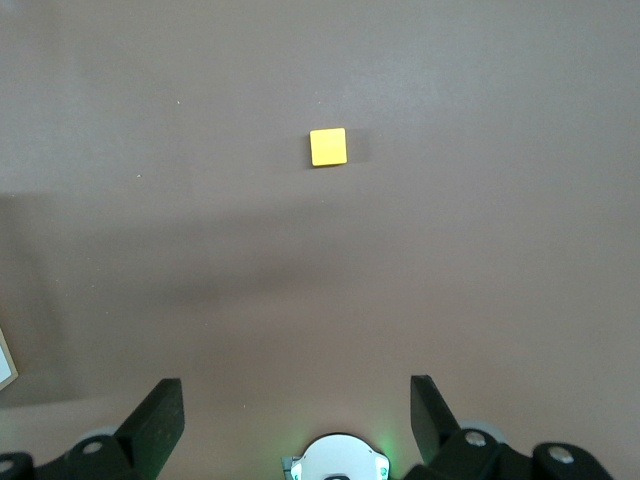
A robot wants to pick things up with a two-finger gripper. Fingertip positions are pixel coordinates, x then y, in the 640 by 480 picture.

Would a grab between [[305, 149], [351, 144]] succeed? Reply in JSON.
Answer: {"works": true}

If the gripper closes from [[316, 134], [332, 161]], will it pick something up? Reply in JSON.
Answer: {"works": false, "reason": "too_narrow"}

